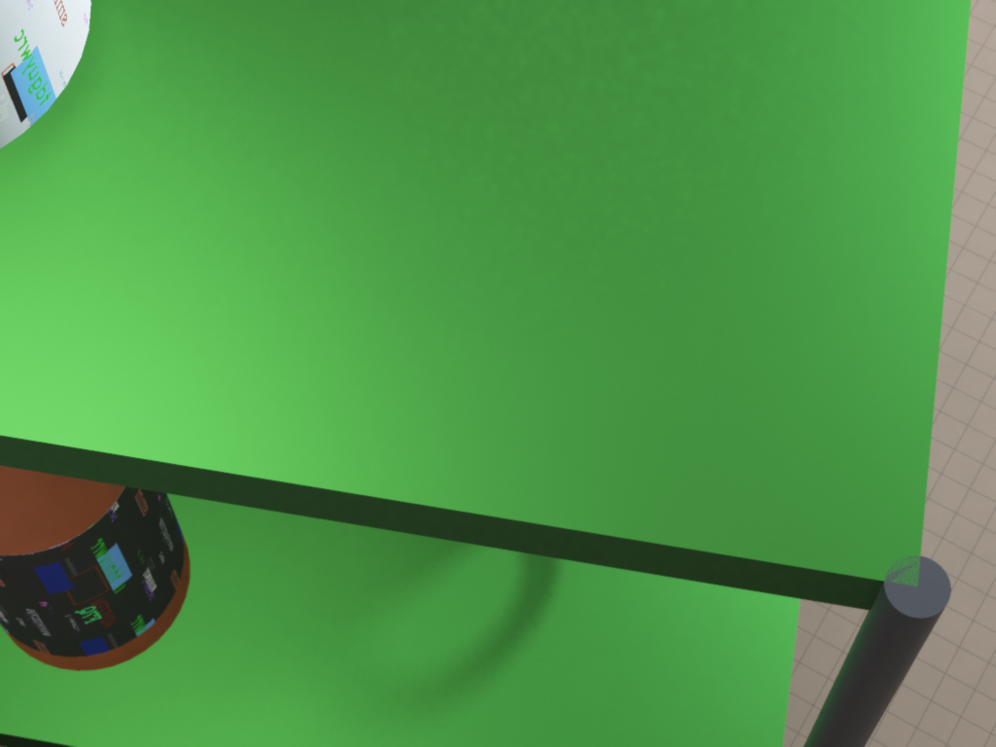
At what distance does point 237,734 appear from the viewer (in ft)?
2.140

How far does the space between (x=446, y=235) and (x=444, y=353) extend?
2.9 centimetres

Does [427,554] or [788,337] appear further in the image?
[427,554]

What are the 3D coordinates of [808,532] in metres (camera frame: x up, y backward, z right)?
(-0.033, -0.403, 0.064)

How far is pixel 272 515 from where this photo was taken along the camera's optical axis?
0.687m

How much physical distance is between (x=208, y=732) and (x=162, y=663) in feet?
0.096

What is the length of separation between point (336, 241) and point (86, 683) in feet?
0.925

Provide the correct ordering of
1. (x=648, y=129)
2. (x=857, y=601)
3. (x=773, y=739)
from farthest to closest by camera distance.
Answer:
1. (x=773, y=739)
2. (x=648, y=129)
3. (x=857, y=601)

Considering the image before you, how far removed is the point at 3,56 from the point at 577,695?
0.325 meters

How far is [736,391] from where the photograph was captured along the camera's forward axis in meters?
0.417

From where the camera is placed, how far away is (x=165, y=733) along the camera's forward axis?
2.141ft

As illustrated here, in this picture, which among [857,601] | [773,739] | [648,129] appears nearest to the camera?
[857,601]

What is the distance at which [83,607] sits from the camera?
61.2 cm

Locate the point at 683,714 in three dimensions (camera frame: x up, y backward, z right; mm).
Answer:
(-114, -654, 62)

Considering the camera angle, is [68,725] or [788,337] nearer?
[788,337]

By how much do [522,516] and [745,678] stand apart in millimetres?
276

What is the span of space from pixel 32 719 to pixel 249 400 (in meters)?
0.281

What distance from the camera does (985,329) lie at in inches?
29.06

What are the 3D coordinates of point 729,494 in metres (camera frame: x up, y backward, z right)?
(-0.025, -0.407, 0.048)

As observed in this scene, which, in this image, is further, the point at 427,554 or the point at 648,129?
the point at 427,554

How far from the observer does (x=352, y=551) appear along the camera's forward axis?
681 millimetres

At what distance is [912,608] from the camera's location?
39.5 cm

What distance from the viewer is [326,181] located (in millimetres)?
441
